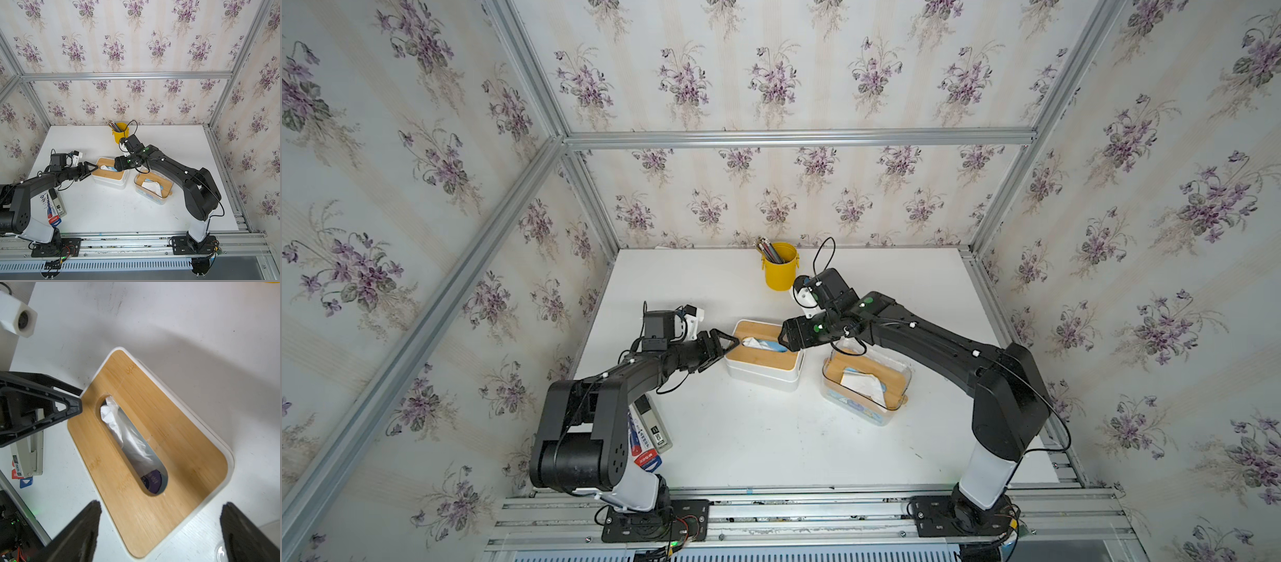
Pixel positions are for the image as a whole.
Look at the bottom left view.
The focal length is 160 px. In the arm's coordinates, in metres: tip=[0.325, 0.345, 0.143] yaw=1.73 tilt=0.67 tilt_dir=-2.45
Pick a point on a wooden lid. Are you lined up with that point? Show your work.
Wooden lid: pixel (174, 451)
Spot straight below the gripper: (178, 487)
Gap right in the image ≈ -0.004 m
Gap up in the image ≈ 0.029 m
Image right, in the arm's axes = (cos(yaw), sin(yaw)) = (cos(1.73), sin(1.73)) = (-0.159, 0.987)
Image up, in the arm's axes = (-sin(yaw), cos(yaw)) = (-0.987, -0.159)
Move = gap right · image right + gap up · image up = -0.004 · (-0.159, 0.987) + 0.029 · (-0.987, -0.159) = (-0.028, -0.009) m
Target = tip + move = (0.325, 0.345) + (-0.028, -0.009) = (0.297, 0.336) m
Distance to move = √((-0.028)² + (-0.009)²) = 0.029 m
Lined up (within 0.02 m)? 0.029 ≥ 0.02, so no
